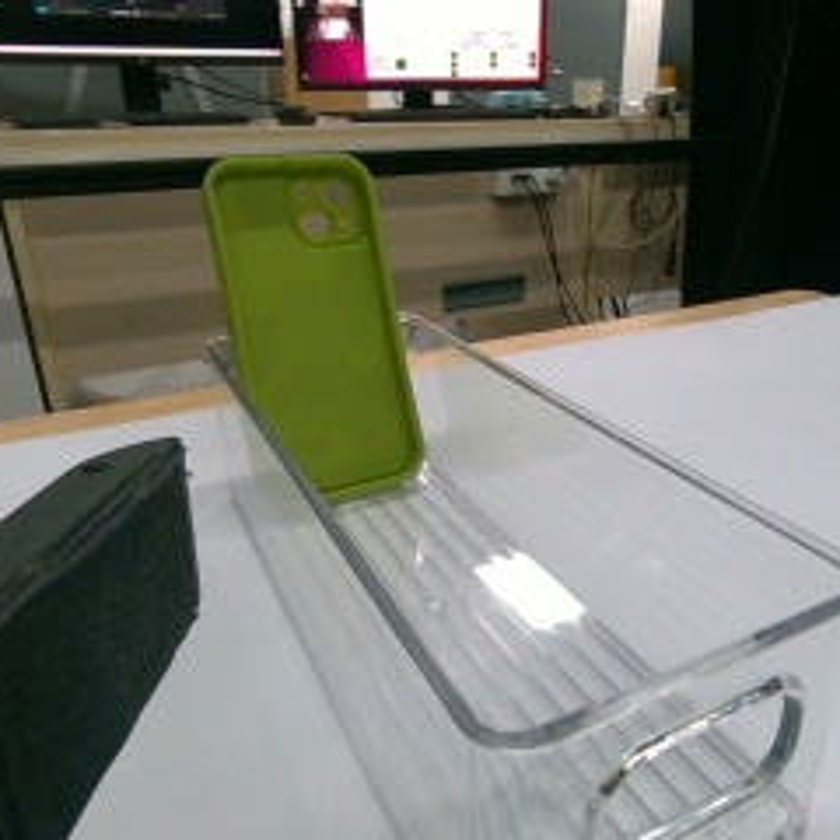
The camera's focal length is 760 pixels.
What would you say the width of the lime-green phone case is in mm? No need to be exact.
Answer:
74 mm, roughly.
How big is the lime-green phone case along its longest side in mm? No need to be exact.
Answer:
Around 153 mm, longest side.
